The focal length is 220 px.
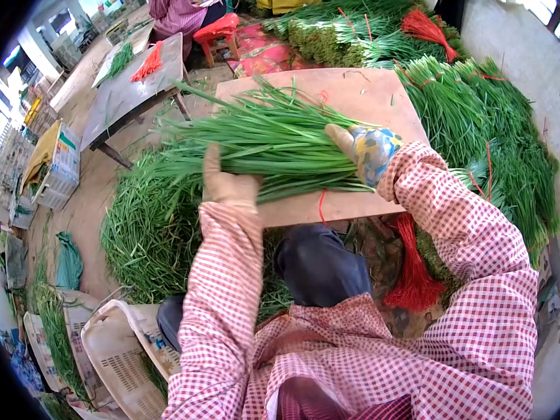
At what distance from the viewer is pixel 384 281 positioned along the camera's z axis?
0.74 meters

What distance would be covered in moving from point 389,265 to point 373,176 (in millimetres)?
618

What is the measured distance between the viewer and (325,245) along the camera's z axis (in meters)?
0.38

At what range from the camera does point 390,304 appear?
693 mm

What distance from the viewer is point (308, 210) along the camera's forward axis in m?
0.45

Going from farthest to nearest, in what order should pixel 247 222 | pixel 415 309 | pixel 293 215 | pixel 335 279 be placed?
pixel 415 309 > pixel 293 215 > pixel 335 279 > pixel 247 222

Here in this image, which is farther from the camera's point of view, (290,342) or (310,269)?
(310,269)

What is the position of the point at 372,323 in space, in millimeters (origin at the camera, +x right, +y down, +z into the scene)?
(169, 217, 337)

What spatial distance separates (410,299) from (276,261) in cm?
57.5

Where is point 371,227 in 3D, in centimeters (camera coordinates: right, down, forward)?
(36.6, 7.2, 81.1)

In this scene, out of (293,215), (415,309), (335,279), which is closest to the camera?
(335,279)

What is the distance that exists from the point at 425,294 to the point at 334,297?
0.54 m

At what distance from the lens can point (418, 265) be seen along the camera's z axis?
67.5 cm

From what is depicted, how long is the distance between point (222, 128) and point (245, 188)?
0.11 m

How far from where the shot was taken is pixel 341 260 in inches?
14.97

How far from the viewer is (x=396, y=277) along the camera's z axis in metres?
0.73

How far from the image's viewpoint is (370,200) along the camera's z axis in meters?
0.44

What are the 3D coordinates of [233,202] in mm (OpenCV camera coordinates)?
(-73, -11, 329)

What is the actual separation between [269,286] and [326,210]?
0.44 metres

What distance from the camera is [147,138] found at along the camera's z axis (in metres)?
1.12

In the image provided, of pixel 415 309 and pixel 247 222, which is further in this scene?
pixel 415 309

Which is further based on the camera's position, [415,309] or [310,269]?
[415,309]

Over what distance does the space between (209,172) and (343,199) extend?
28.0 centimetres
